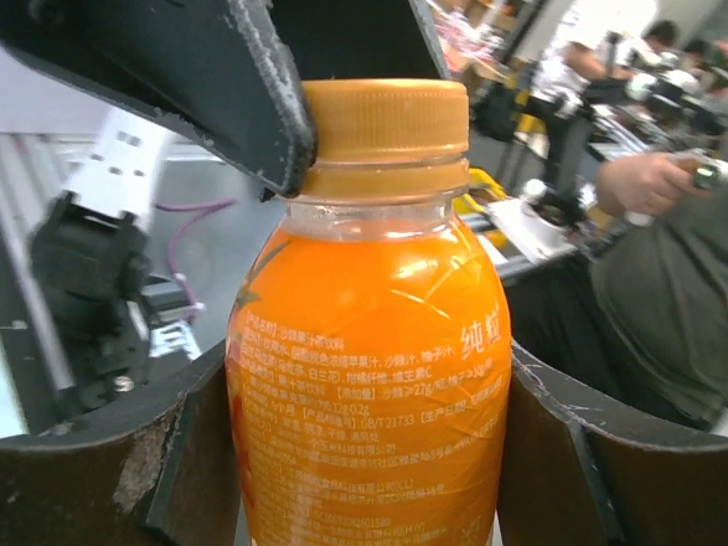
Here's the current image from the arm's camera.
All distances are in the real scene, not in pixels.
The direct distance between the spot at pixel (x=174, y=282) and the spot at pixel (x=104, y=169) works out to 7.4 in.
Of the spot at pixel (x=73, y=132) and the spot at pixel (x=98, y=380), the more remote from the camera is the spot at pixel (x=73, y=132).
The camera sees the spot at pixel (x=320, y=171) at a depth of 3.4 in.
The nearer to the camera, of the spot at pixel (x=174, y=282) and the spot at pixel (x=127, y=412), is the spot at pixel (x=127, y=412).
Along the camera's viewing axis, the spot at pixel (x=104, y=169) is 15.9 in out.
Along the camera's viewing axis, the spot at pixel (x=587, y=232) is 37.1 in out.
